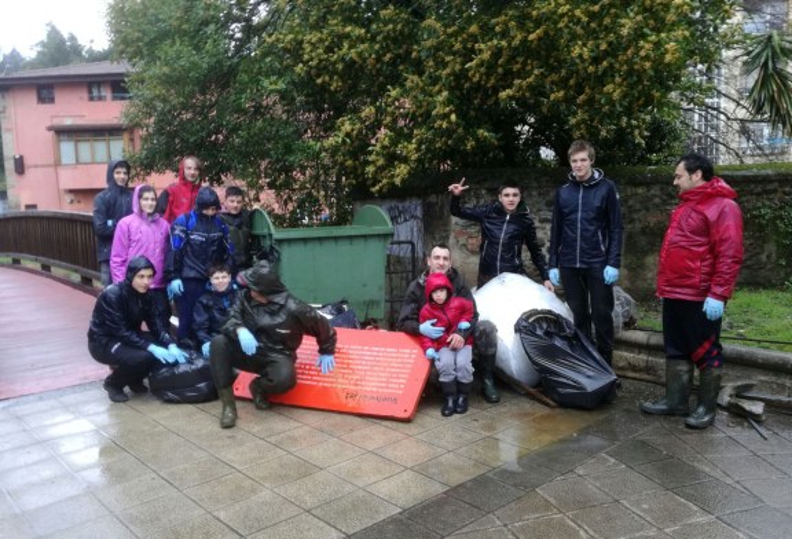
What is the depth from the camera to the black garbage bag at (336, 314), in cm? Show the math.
Opposite edges: (318, 310), (354, 310)
True size across the line of sight ≈ 31.5 cm
Apparent size = 354 − 318 = 36 px
Focal length ≈ 670 px
Depth = focal length × true size ÷ apparent size = 670 × 31.5 ÷ 36 = 586.2 cm
